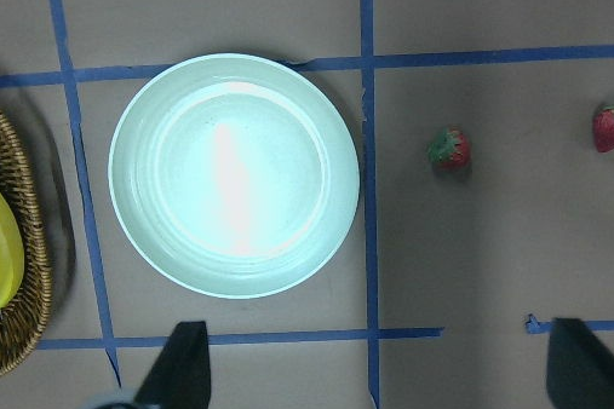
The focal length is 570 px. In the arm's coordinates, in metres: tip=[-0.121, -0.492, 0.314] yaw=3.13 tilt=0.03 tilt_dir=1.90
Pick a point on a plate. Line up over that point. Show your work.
Plate: pixel (234, 173)
Going straight down, the gripper lands at: (355, 161)
Gap right in the picture ~ -0.099 m
Gap up in the picture ~ -0.011 m
Picture right, in the arm's axes = (cos(yaw), sin(yaw)) = (cos(3.13), sin(3.13)) = (-1.000, 0.012)
Picture up, in the arm's axes = (-sin(yaw), cos(yaw)) = (-0.012, -1.000)
Move = gap right * picture right + gap up * picture up = -0.099 * (-1.000, 0.012) + (-0.011) * (-0.012, -1.000) = (0.099, 0.010) m
New position = tip + move = (-0.121, -0.492) + (0.099, 0.010) = (-0.022, -0.482) m
Distance to move = sqrt(0.099**2 + 0.010**2) = 0.100 m
Lined up before moving (within 0.02 m)? 0.100 >= 0.02, so no
